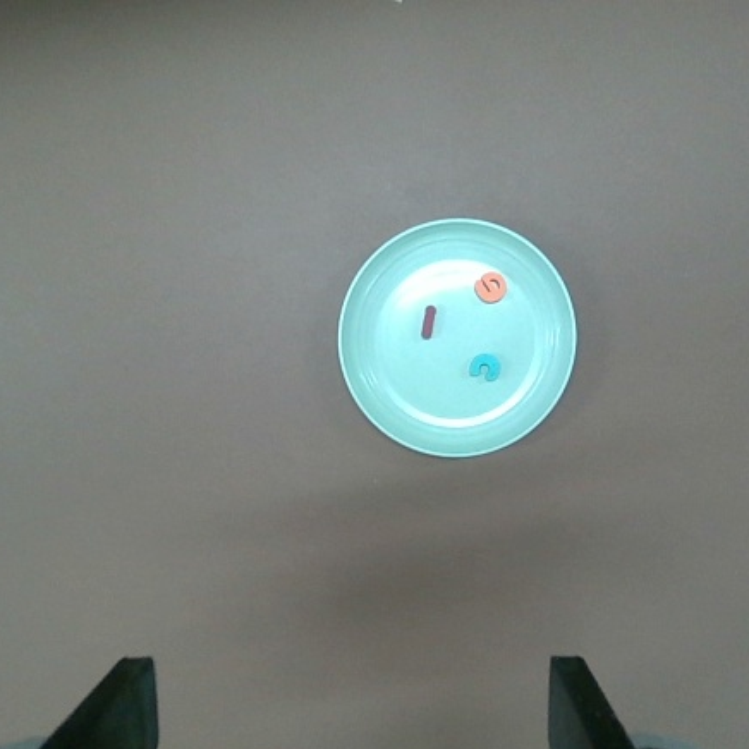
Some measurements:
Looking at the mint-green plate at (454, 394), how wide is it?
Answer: 19.6 cm
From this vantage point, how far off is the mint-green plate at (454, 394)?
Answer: 57.7 cm
